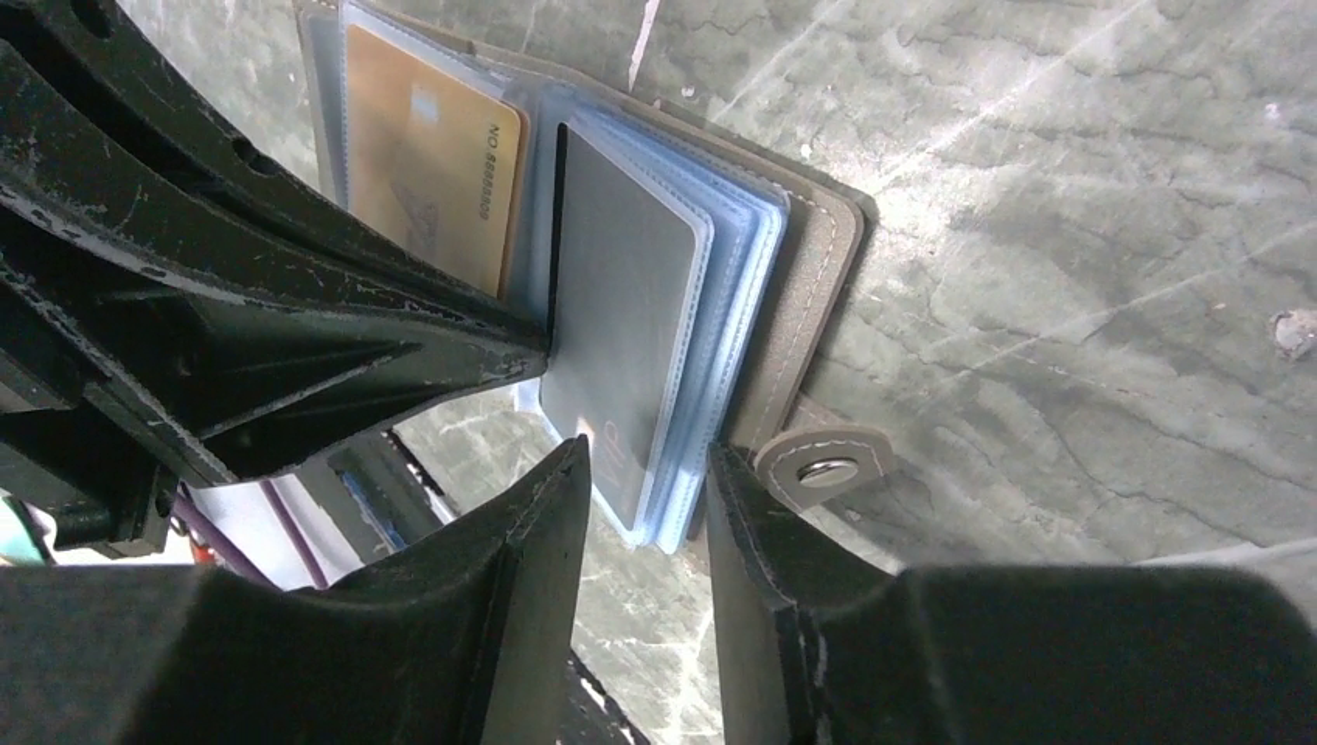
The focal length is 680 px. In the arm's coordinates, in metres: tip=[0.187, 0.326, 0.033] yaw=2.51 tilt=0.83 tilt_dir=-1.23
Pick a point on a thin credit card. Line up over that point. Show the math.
Thin credit card: at (437, 132)
Going straight down, the gripper lands at: (658, 446)
Offset right in the picture ≈ -0.070 m
Offset up in the picture ≈ 0.063 m
Picture right, in the arm's axes = (cos(yaw), sin(yaw)) = (cos(2.51), sin(2.51)) = (-0.807, 0.590)
Picture up, in the arm's axes = (-sin(yaw), cos(yaw)) = (-0.590, -0.807)
Move = offset right × picture right + offset up × picture up = -0.070 × (-0.807, 0.590) + 0.063 × (-0.590, -0.807) = (0.019, -0.092) m
New position = tip + move = (0.187, 0.326) + (0.019, -0.092) = (0.206, 0.234) m
Length of the move = √(0.019² + (-0.092)²) = 0.094 m
Lined up before moving (within 0.02 m)? 0.094 ≥ 0.02, so no
